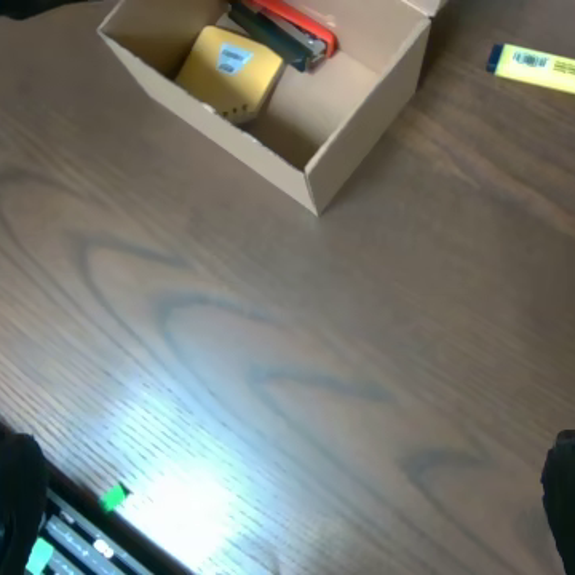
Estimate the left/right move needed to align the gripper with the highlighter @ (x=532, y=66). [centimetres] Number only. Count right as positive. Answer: 19.2
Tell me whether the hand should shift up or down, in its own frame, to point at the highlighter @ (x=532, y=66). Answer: up
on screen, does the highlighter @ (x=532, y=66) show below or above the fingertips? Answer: above
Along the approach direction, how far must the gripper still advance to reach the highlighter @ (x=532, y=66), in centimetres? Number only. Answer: 37.4
